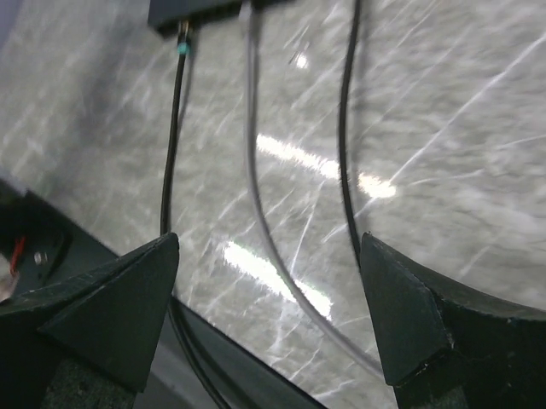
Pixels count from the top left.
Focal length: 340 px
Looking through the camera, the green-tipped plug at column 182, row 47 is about 33.7 cm away.
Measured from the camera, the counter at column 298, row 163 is 27.8 cm away.
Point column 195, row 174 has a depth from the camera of 31.9 cm.
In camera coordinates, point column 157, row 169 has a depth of 34.0 cm.
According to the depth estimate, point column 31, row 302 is 7.6 cm from the camera.
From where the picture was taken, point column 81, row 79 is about 42.2 cm away.
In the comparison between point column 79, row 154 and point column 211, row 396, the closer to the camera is point column 211, row 396.
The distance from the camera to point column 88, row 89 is 41.2 cm.
